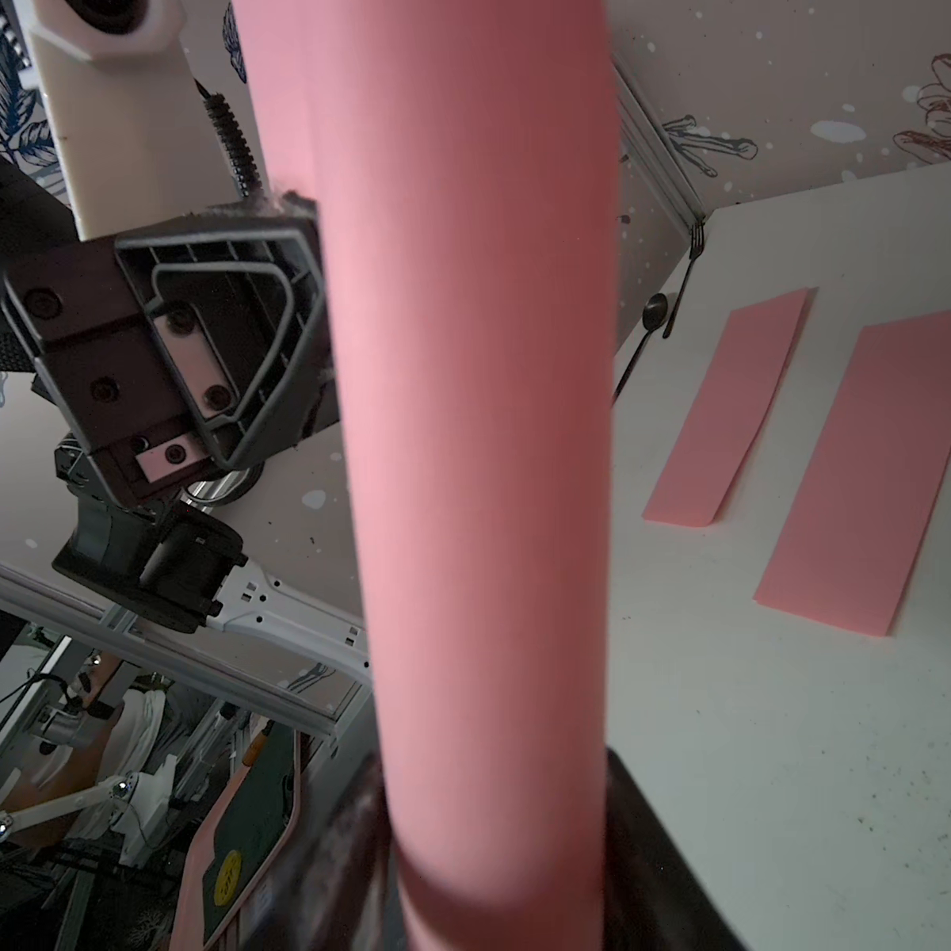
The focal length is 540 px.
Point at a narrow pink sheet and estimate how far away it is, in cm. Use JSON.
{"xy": [851, 540], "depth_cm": 45.0}
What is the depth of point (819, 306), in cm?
61.1
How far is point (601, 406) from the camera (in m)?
0.062
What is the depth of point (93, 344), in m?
0.142
